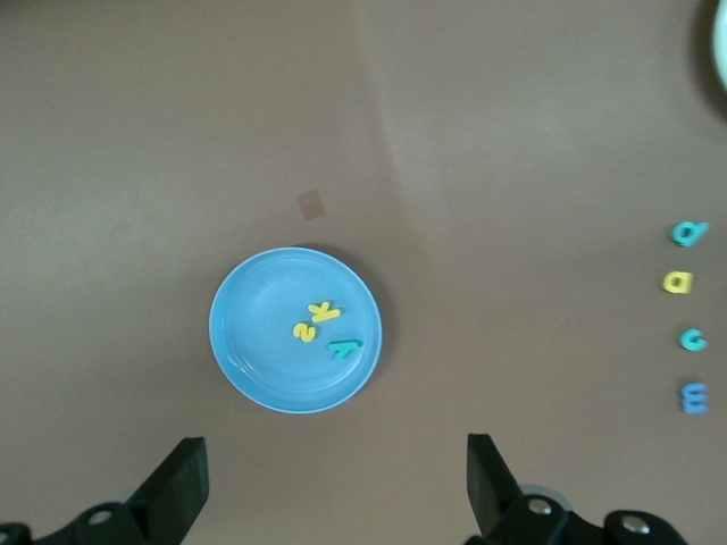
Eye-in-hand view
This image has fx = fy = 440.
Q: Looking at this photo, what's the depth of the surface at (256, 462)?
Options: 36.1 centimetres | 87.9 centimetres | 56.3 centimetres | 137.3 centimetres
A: 56.3 centimetres
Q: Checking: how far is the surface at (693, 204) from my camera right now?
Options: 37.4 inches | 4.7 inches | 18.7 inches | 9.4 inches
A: 18.7 inches
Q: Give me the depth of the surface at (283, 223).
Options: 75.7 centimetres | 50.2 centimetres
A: 50.2 centimetres
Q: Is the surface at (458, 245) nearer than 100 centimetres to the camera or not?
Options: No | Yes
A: Yes
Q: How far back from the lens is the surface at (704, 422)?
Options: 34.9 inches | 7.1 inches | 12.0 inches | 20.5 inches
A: 20.5 inches
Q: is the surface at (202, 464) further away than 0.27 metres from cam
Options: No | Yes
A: No
